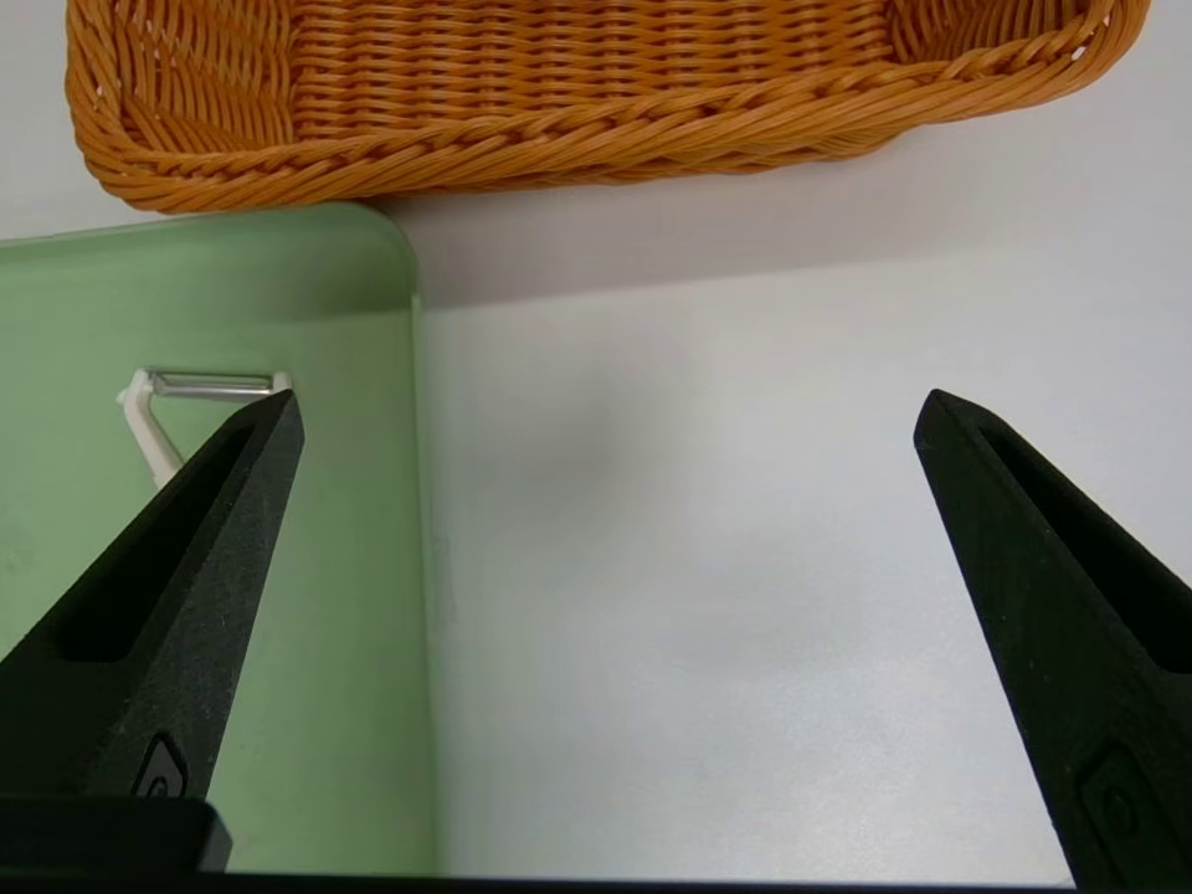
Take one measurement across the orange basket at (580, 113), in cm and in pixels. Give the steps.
Physical span ≈ 26.6 cm
Opposite edges: (68, 107), (1027, 107)
Apparent span = 1027 - 68 = 959 px
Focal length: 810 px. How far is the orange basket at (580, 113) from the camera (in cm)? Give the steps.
Distance from the camera = focal length · physical span / apparent span = 810 · 26.6 / 959 = 22.5 cm
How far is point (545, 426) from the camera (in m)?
0.293
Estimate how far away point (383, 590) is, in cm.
28.8
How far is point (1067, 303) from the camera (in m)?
0.279
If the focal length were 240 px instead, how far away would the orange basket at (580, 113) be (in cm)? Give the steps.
Distance from the camera = focal length · physical span / apparent span = 240 · 26.6 / 959 = 6.7 cm
